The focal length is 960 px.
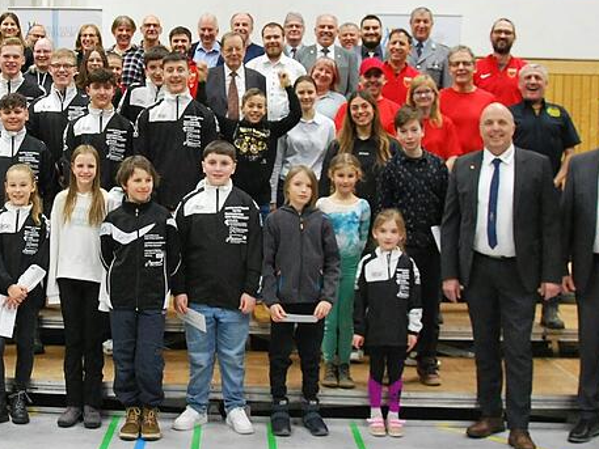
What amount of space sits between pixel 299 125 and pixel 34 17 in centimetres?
622

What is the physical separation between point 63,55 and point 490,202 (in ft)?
10.5

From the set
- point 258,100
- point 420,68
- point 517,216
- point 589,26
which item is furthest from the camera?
point 589,26

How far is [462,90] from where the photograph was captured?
6.71m

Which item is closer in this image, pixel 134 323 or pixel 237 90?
pixel 134 323

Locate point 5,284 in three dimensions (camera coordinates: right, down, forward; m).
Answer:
(-1.59, 0.33, 5.29)

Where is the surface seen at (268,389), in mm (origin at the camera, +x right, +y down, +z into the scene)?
(-181, 952, 5546)

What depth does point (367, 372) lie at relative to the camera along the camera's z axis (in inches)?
236

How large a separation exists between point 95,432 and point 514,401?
225cm

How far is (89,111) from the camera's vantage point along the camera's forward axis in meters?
6.24

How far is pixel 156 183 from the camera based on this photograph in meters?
5.35

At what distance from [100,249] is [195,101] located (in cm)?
132

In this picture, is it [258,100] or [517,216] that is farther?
[258,100]

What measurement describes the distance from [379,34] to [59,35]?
16.5 feet

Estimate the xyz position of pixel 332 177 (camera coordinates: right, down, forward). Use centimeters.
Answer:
(19, -27, 549)

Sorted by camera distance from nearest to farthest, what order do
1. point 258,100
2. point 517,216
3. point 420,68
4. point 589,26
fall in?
point 517,216
point 258,100
point 420,68
point 589,26

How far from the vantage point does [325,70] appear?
678 centimetres

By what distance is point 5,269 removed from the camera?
5.36 m

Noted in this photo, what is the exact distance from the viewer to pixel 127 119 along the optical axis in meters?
6.32

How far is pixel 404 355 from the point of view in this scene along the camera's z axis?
5.26m

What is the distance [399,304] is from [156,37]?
391 centimetres

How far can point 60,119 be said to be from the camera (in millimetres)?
6525
